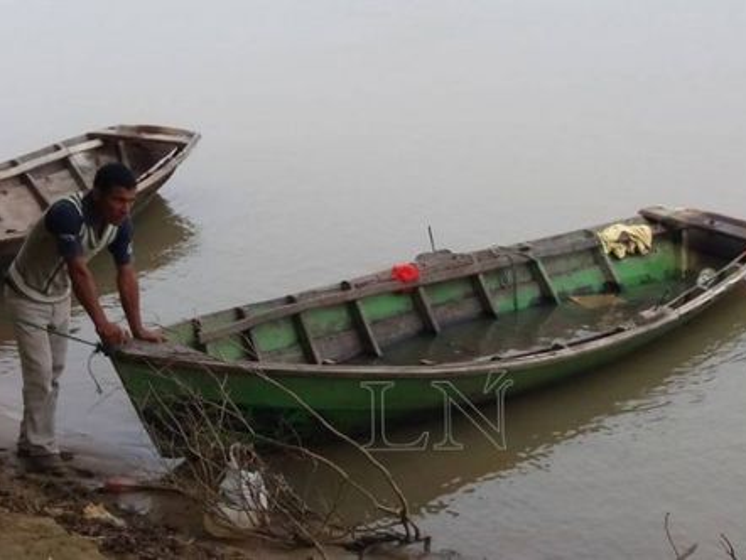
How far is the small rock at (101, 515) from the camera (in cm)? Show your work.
Endpoints: (82, 510), (125, 521)
Real size ≈ 21.6 cm
Size in pixels = sqrt((125 - 82)^2 + (521 - 510)^2) = 44 px
Focal length ≈ 1150 px
Distance from the camera = focal length * real size / size in pixels = 1150 * 21.6 / 44 = 564.5 cm
